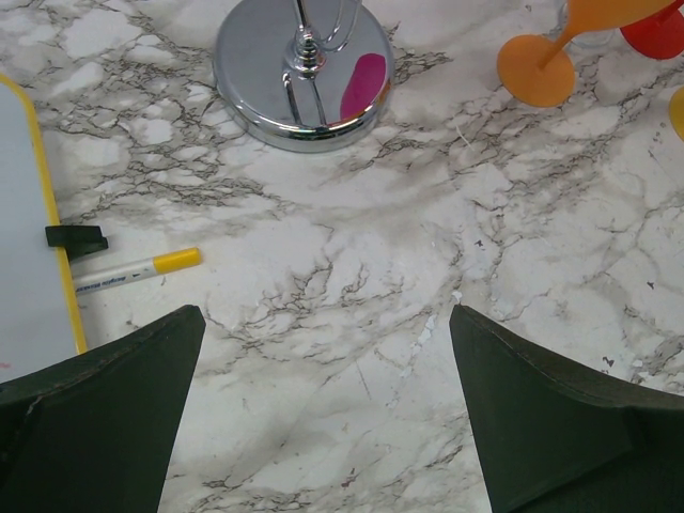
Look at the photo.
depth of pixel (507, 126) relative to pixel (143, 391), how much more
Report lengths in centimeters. 25.7 cm
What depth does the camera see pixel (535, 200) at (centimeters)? 35.1 cm
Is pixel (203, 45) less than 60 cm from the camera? yep
